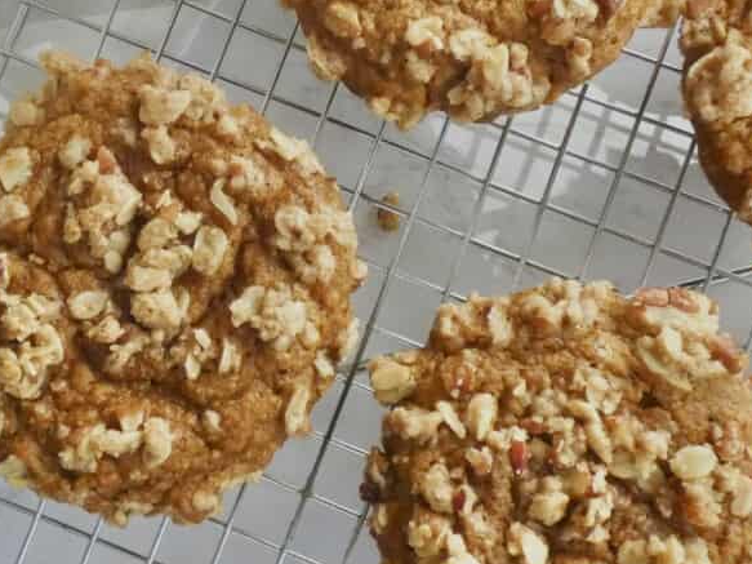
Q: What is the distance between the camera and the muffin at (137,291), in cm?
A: 38.4 centimeters.
